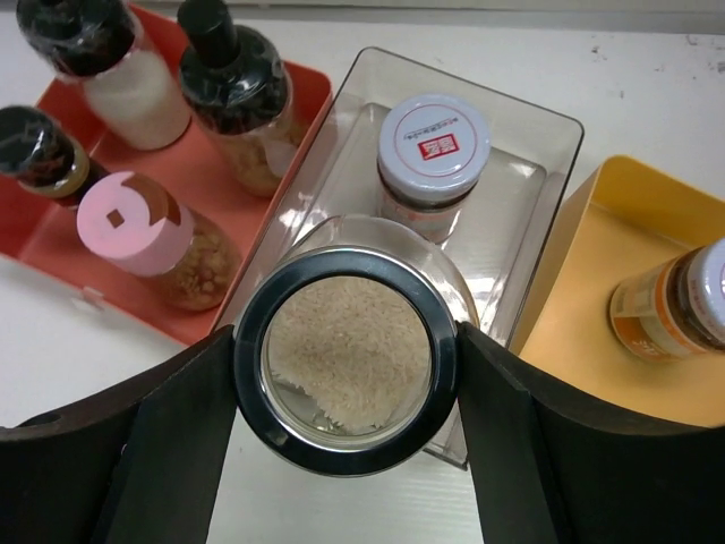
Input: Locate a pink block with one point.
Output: no pink block visible
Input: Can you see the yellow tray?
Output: yes
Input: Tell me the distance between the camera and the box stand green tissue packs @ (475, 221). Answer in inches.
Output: no box stand green tissue packs in view
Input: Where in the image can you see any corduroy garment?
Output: corduroy garment not found
